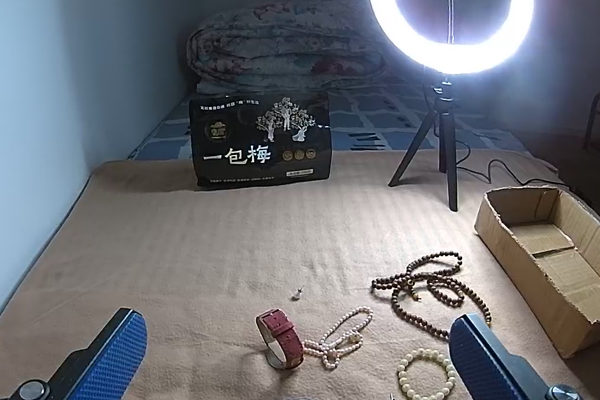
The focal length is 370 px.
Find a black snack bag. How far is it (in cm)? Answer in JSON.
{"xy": [249, 139], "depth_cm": 59.1}
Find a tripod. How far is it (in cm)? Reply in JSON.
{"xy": [442, 107], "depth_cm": 52.8}
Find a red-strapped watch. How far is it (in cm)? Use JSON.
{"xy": [285, 348], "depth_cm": 29.5}
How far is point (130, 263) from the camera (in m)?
0.449
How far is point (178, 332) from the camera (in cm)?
35.7
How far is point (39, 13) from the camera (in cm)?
42.7
